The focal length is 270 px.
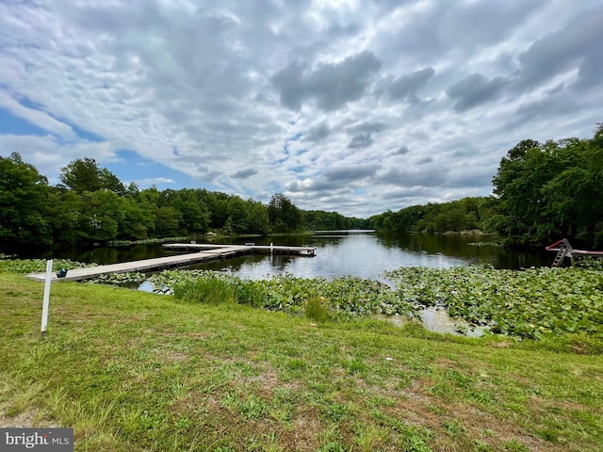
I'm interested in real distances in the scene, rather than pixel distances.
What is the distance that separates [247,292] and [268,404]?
20.7ft

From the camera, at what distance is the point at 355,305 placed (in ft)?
29.2

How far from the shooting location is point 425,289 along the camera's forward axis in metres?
10.9

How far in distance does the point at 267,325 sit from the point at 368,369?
2.56 meters

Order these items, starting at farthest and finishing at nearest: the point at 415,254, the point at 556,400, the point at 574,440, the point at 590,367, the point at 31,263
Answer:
1. the point at 415,254
2. the point at 31,263
3. the point at 590,367
4. the point at 556,400
5. the point at 574,440

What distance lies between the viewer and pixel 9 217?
23.8m

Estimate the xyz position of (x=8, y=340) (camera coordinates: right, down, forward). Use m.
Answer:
(-3.97, 1.55, 3.69)

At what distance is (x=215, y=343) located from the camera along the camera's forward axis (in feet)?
13.1

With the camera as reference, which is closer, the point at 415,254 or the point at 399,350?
the point at 399,350

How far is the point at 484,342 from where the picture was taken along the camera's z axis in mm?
5590

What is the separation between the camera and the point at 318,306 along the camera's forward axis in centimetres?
740

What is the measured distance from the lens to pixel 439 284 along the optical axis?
1192 cm

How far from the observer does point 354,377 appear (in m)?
3.16

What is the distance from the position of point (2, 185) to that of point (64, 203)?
6758 mm

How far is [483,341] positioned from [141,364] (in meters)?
6.21

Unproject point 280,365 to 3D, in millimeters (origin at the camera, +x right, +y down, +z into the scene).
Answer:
(-260, 1717, 3338)

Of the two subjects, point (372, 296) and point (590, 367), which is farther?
point (372, 296)

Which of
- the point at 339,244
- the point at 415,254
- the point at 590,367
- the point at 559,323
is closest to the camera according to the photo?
the point at 590,367

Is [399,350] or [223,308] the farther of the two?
[223,308]

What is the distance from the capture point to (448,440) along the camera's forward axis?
7.00 feet

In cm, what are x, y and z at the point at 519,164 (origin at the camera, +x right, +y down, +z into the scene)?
(2549, -721, 3180)

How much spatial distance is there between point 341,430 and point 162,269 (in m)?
17.3

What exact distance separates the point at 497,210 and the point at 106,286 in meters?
44.1
